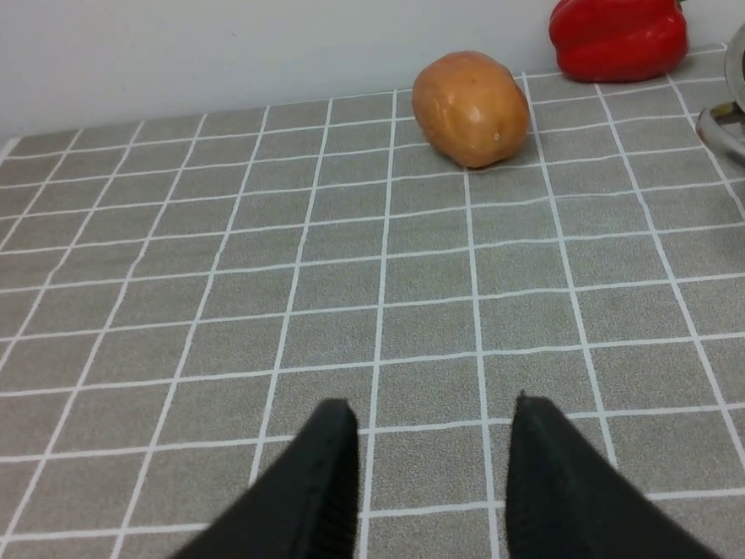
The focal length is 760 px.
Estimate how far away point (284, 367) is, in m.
0.34
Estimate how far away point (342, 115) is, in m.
0.53
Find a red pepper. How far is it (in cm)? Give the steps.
Position in the image: (618, 24)
Edge pixels: (549, 20), (685, 20)
Size in pixels = 685 - 549 = 136 px
Real size ≈ 8.5 cm
Depth = focal length * real size / size in pixels = 760 * 8.5 / 136 = 47.5 cm
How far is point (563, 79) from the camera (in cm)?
53.2
